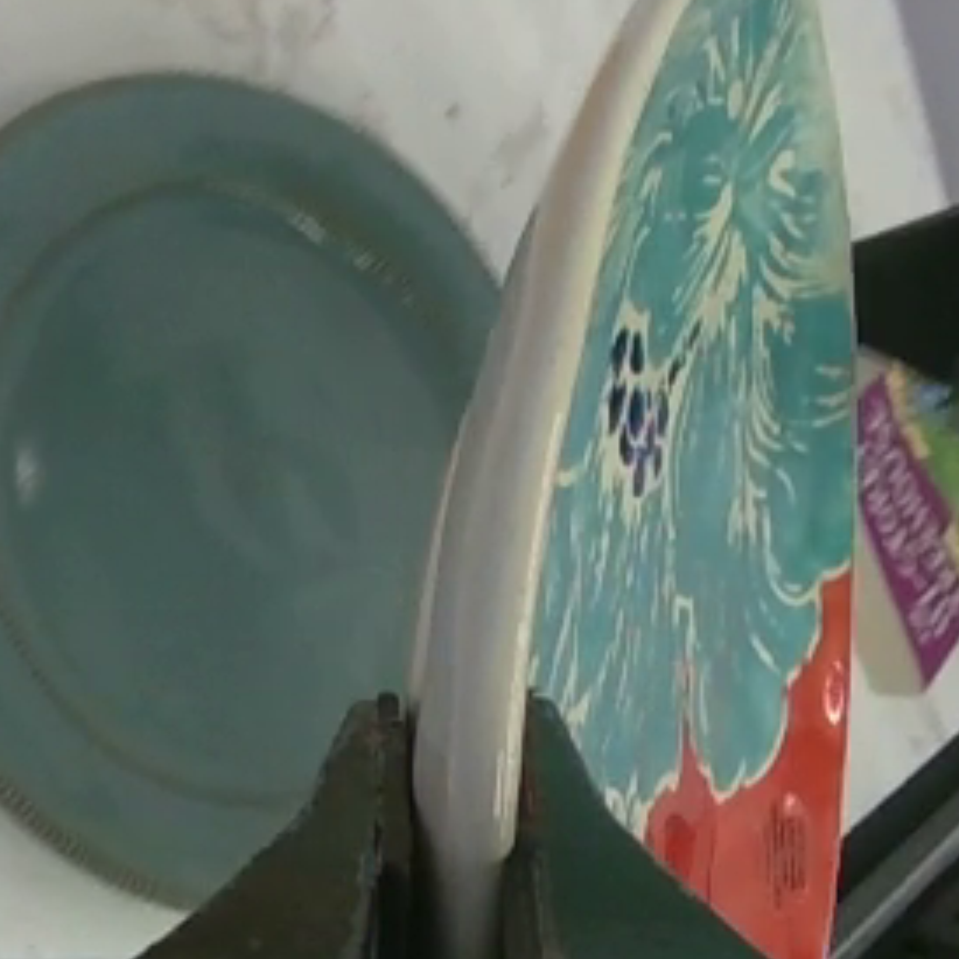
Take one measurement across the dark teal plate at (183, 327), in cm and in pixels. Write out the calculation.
Real span ≈ 20.2 cm
Edge pixels: (55, 841), (241, 90)
Span in pixels = √((241 − 55)² + (841 − 90)²) = 774 px
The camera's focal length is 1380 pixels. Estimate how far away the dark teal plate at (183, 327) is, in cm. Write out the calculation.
Distance = focal length × real span / span in pixels = 1380 × 20.2 / 774 = 36.0 cm
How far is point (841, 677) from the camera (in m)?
0.29
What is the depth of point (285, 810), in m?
0.36
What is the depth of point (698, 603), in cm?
22.9
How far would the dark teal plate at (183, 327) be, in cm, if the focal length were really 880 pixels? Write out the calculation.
Distance = focal length × real span / span in pixels = 880 × 20.2 / 774 = 23.0 cm
